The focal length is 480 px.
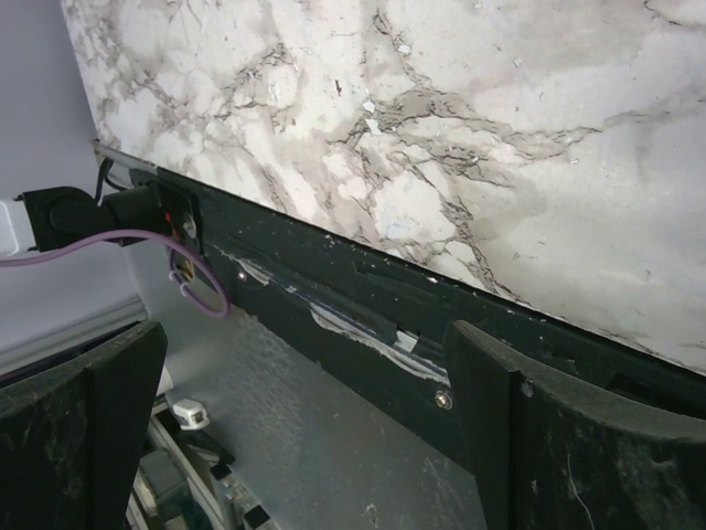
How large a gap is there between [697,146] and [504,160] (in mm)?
68

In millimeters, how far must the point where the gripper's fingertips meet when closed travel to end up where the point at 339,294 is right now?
197

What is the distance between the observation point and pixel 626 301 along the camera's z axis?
7.42 inches

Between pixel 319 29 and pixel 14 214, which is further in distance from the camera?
pixel 14 214

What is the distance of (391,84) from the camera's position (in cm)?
24.0

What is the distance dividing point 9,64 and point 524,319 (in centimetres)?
76.9

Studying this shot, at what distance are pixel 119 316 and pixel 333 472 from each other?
0.571 metres

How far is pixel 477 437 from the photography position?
123mm

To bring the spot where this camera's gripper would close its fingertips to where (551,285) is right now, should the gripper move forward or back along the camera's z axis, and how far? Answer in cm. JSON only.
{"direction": "forward", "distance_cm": 6.3}

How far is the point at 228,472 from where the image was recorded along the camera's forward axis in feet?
2.515

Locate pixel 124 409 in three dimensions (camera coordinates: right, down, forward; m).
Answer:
(-0.056, 0.035, 0.113)

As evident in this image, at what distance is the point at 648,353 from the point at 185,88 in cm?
40.0

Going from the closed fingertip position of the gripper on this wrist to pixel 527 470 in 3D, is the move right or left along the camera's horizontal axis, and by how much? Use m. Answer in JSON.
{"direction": "right", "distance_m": 0.050}

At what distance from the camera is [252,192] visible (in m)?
0.389

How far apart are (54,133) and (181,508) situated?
1.999 metres

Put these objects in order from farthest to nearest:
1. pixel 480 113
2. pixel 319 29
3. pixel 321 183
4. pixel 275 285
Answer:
1. pixel 275 285
2. pixel 321 183
3. pixel 319 29
4. pixel 480 113

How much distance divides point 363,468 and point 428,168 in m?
0.275

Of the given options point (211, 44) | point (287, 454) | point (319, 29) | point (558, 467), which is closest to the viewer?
point (558, 467)

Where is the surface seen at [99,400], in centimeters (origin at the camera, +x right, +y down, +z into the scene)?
(-5.5, 2.9, 10.0)

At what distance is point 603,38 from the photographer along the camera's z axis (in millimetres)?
164

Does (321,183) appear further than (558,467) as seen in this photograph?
Yes

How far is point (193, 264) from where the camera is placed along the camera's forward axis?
56.2cm

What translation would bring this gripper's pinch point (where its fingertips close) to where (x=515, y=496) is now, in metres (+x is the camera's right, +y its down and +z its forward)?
(0.050, 0.028, -0.048)

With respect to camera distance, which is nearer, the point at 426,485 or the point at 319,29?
the point at 319,29

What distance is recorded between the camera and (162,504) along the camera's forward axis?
6.953 ft

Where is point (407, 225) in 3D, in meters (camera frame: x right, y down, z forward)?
(0.029, -0.021, 0.266)

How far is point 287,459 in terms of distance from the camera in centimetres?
54.6
